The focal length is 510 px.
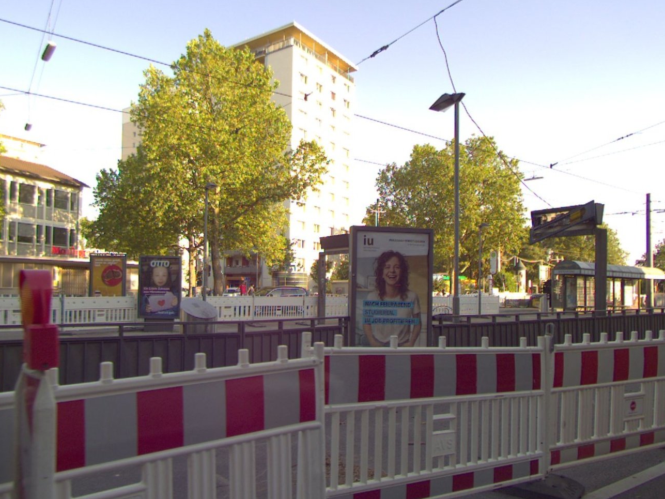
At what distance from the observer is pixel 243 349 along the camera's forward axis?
5.98 meters

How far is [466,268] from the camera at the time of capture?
7103 cm

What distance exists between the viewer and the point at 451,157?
350 inches

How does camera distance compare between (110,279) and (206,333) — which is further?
(110,279)

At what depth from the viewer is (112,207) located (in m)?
45.3

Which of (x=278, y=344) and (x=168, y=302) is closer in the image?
(x=278, y=344)

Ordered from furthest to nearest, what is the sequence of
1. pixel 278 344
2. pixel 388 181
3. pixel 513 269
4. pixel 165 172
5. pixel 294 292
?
pixel 513 269 → pixel 388 181 → pixel 165 172 → pixel 294 292 → pixel 278 344

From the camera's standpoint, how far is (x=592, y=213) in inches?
476

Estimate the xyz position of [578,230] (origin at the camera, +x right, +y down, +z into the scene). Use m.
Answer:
(5.73, -0.40, 12.48)

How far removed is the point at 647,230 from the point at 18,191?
54039mm

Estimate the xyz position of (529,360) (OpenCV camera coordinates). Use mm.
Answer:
(1409, 768, 3751)

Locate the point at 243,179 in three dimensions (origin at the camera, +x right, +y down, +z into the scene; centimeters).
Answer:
(-731, -551, 4137)

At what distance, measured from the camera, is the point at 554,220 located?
1300 centimetres

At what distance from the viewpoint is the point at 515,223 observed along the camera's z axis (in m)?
53.8

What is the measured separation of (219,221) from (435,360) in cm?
3147

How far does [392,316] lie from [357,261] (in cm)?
100

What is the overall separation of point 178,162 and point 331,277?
4162 centimetres

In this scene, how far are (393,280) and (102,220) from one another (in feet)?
132

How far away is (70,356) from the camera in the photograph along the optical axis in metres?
4.73

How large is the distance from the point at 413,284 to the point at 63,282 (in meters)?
29.6

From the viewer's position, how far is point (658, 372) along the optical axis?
181 inches

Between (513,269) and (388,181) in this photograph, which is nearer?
(388,181)

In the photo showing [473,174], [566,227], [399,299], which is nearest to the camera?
[399,299]
